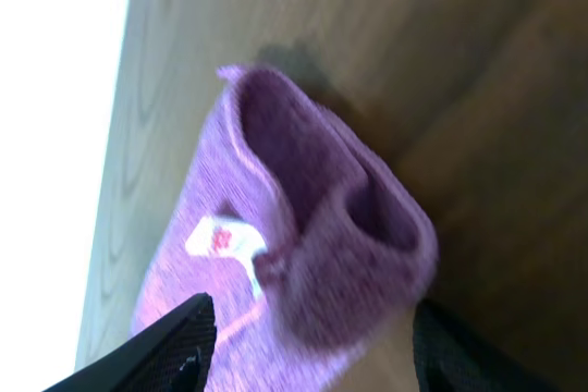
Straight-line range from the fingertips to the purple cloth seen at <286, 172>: five centimetres.
